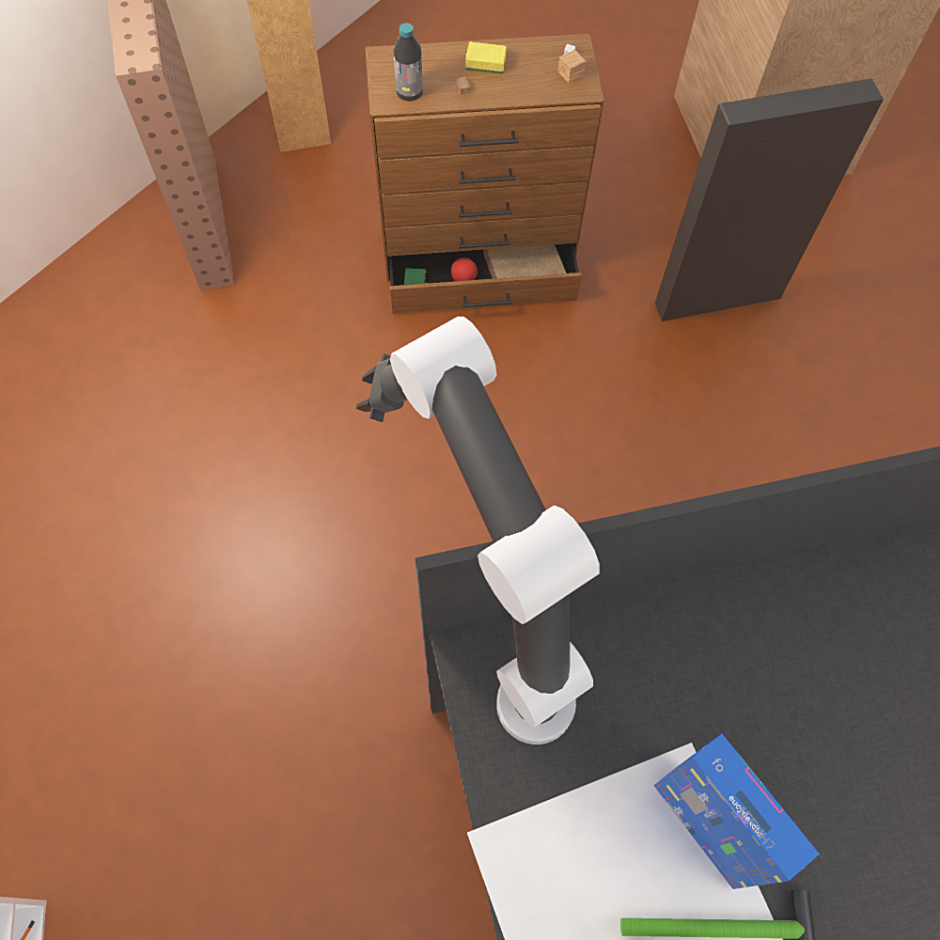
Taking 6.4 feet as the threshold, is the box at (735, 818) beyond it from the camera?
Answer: Nope
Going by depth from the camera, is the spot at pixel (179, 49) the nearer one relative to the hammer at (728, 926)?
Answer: Nope
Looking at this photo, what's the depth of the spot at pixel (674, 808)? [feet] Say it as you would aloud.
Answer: Five feet
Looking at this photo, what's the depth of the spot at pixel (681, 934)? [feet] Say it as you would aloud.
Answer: Five feet
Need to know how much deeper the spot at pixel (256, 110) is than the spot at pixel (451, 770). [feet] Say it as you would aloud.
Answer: Three feet
